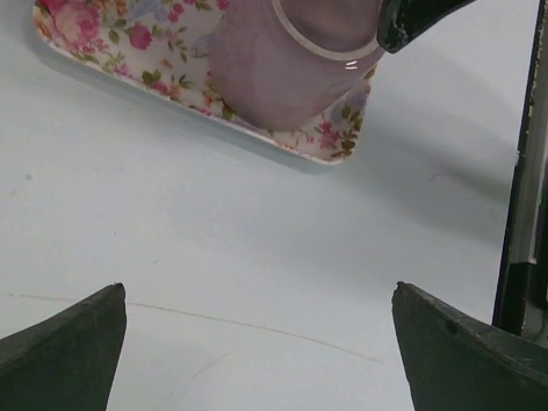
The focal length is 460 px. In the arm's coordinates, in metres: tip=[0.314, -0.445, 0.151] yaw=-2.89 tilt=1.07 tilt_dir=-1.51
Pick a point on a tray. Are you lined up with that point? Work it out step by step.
Tray: pixel (136, 20)
Going straight down, the gripper lands at: (188, 304)
Error right in the picture ≈ -0.039 m
Error up in the picture ≈ 0.178 m
Picture right, in the arm's axes = (cos(yaw), sin(yaw)) = (cos(-2.89), sin(-2.89)) = (-0.969, -0.249)
Picture up, in the arm's axes = (-sin(yaw), cos(yaw)) = (0.249, -0.969)
Move = error right · picture right + error up · picture up = -0.039 · (-0.969, -0.249) + 0.178 · (0.249, -0.969) = (0.082, -0.163) m
New position = tip + move = (0.314, -0.445) + (0.082, -0.163) = (0.396, -0.608) m
Length of the move = √(0.082² + (-0.163)²) = 0.182 m
Lined up (within 0.02 m)? 0.182 ≥ 0.02, so no
